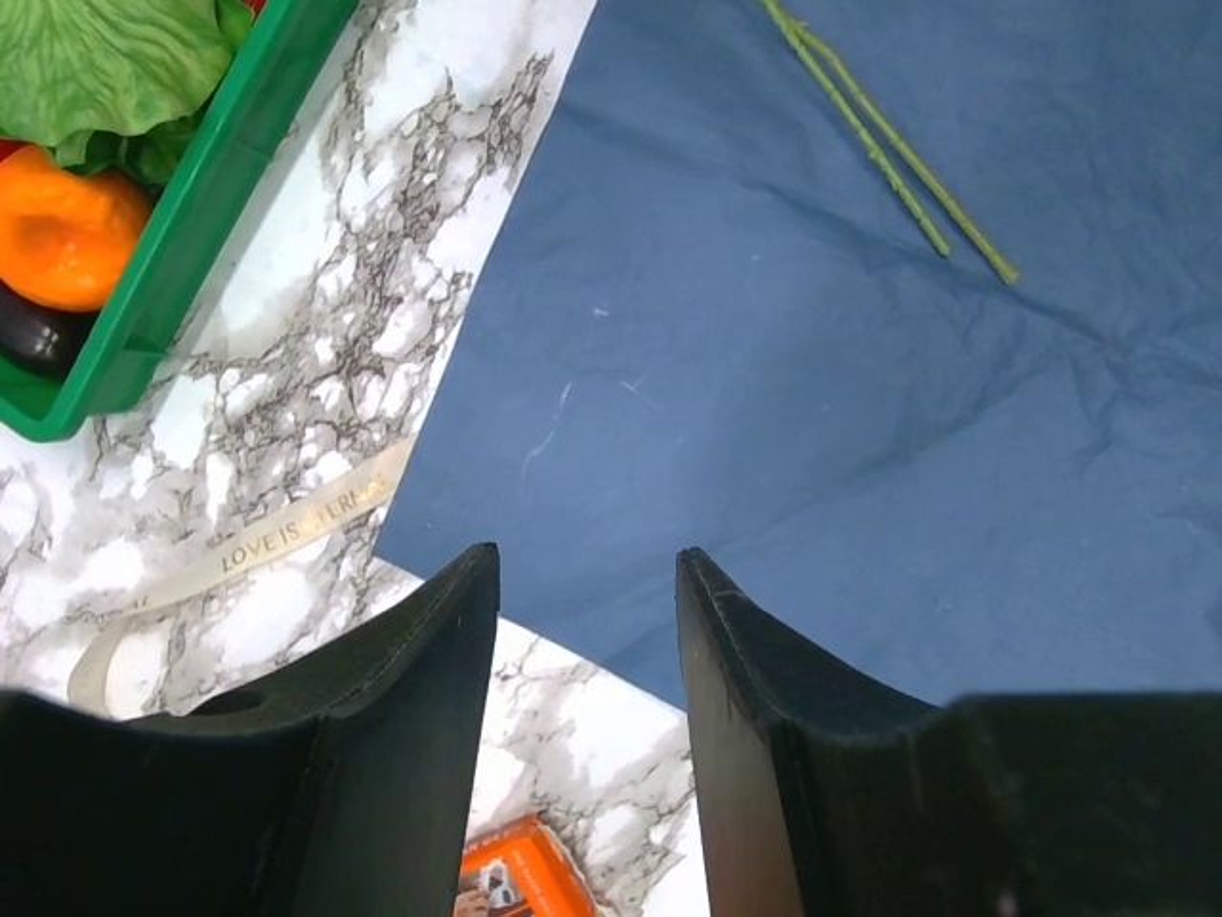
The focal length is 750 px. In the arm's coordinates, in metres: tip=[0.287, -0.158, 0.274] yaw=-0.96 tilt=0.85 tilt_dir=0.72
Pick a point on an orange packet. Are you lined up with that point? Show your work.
Orange packet: at (516, 883)
Going straight down, the gripper lands at: (666, 489)
Gap right in the picture ≈ -0.081 m
Gap up in the picture ≈ -0.215 m
Picture right, in the arm's axes = (cos(yaw), sin(yaw)) = (cos(-0.96), sin(-0.96)) = (0.574, -0.819)
Picture up, in the arm's axes = (-sin(yaw), cos(yaw)) = (0.819, 0.574)
Move = gap right × picture right + gap up × picture up = -0.081 × (0.574, -0.819) + (-0.215) × (0.819, 0.574) = (-0.223, -0.057) m
New position = tip + move = (0.287, -0.158) + (-0.223, -0.057) = (0.064, -0.215) m
Distance to move = √((-0.223)² + (-0.057)²) = 0.230 m
Lined up (within 0.02 m)? 0.230 ≥ 0.02, so no
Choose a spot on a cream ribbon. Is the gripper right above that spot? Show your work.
Cream ribbon: at (270, 545)
Going straight down, the gripper lands at: (666, 489)
Gap right in the picture ≈ -0.232 m
Gap up in the picture ≈ -0.034 m
Picture right, in the arm's axes = (cos(yaw), sin(yaw)) = (cos(-0.96), sin(-0.96)) = (0.574, -0.819)
Picture up, in the arm's axes = (-sin(yaw), cos(yaw)) = (0.819, 0.574)
Move = gap right × picture right + gap up × picture up = -0.232 × (0.574, -0.819) + (-0.034) × (0.819, 0.574) = (-0.161, 0.170) m
New position = tip + move = (0.287, -0.158) + (-0.161, 0.170) = (0.126, 0.012) m
Distance to move = √((-0.161)² + 0.170²) = 0.234 m
Lined up (within 0.02 m)? 0.234 ≥ 0.02, so no
